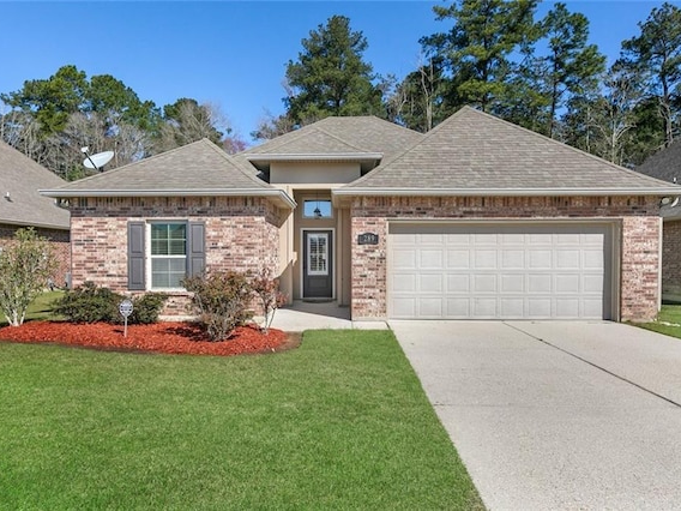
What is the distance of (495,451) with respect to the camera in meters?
3.41

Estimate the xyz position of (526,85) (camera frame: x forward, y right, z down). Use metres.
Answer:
(27.40, 12.22, -11.15)

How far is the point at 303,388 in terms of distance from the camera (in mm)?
4711

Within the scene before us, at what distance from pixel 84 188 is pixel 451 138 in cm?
895

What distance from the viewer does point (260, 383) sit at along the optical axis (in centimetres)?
487

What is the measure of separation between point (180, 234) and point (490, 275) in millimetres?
7185

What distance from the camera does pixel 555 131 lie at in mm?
28655

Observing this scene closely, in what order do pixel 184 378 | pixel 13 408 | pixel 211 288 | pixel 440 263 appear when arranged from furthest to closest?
pixel 440 263 → pixel 211 288 → pixel 184 378 → pixel 13 408

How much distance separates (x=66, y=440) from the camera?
3343 millimetres

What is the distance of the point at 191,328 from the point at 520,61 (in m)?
28.6

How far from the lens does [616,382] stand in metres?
5.27

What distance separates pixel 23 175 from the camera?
56.7 feet

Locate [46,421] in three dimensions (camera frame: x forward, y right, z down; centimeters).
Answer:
(370, -271, 153)

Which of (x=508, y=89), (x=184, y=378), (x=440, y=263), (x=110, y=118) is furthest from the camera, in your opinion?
(x=110, y=118)

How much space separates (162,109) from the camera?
134ft

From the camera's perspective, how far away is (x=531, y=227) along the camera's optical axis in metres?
9.26

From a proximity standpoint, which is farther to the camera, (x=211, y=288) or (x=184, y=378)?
(x=211, y=288)

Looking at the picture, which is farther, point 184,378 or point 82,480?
point 184,378

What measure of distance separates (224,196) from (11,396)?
5.82 metres

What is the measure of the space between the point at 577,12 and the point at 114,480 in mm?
34391

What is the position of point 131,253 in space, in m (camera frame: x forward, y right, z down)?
(9.34, -4.84, -0.04)

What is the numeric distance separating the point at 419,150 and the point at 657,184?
5.03 m
